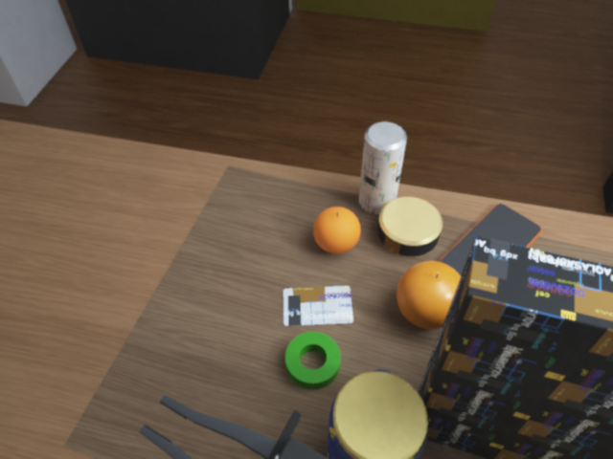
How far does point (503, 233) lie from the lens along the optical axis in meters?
0.75

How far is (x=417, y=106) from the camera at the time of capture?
6.835ft

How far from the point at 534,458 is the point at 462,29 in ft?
7.32

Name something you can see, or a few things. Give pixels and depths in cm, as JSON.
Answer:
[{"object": "jar", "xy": [377, 419], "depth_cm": 46.9}, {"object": "can", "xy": [381, 165], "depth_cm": 70.1}]

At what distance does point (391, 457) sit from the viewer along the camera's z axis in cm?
44.9

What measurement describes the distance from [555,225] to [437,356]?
0.39 metres

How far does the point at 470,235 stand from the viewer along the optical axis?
74.7cm

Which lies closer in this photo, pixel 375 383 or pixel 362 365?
pixel 375 383

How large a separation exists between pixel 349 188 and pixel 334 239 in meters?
0.14

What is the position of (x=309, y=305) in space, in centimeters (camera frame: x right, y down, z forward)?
(0.4, 9.7, 69.1)

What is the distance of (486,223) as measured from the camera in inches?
29.92

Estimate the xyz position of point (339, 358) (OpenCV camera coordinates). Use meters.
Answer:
(0.038, 0.148, 0.626)

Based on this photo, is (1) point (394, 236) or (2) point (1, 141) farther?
(2) point (1, 141)

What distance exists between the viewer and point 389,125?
70.2 cm

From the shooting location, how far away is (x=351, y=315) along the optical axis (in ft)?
2.23

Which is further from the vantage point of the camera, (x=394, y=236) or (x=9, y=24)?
(x=9, y=24)

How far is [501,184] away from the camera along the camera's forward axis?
182.5 cm

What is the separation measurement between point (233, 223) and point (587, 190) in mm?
1461
